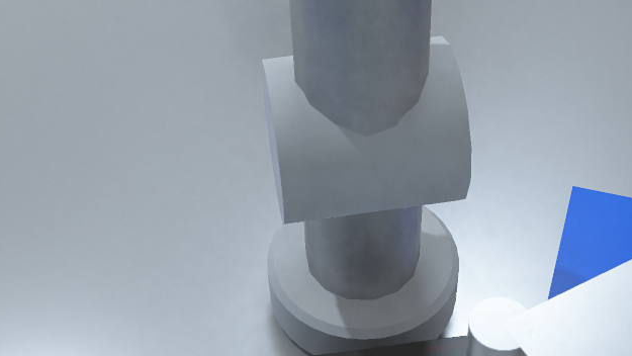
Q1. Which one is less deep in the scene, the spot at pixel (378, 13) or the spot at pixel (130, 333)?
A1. the spot at pixel (378, 13)

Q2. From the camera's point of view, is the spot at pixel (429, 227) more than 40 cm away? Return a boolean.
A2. true

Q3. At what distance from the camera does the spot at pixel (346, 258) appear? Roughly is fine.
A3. 56 cm

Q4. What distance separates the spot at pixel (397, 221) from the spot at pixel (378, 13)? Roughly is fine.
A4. 13 cm

